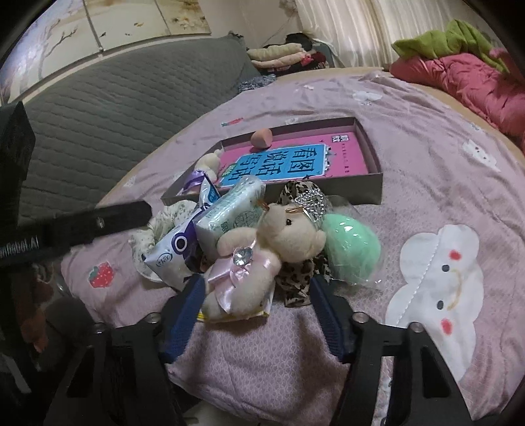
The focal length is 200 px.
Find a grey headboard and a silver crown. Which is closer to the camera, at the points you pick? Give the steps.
Grey headboard: pixel (99, 120), depth: about 50.1 cm
Silver crown: pixel (310, 200), depth: about 14.0 cm
Compare the depths: 14.0 < 50.1
Closer: silver crown
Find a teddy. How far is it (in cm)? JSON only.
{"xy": [239, 280], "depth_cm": 13.4}
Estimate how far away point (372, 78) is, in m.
0.564
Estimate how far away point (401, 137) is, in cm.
25.8
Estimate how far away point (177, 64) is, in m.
0.780
